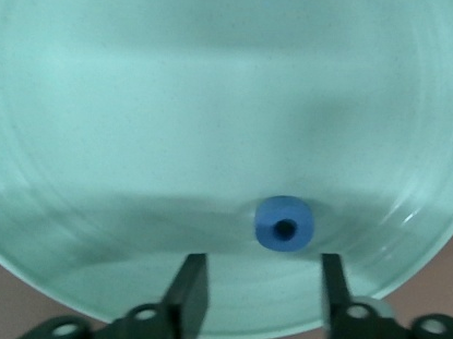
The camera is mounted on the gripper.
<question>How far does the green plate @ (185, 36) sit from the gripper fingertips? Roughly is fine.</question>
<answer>about 4 inches</answer>
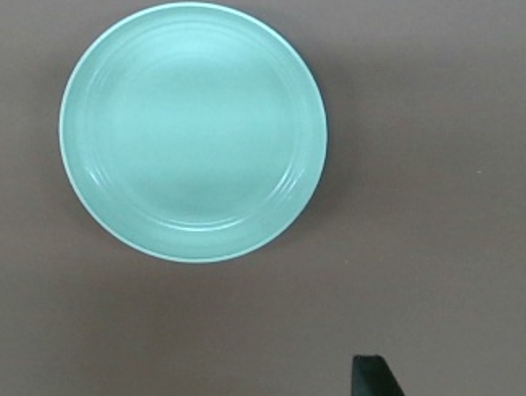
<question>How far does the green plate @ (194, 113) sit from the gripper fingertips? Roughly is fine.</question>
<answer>about 13 inches</answer>
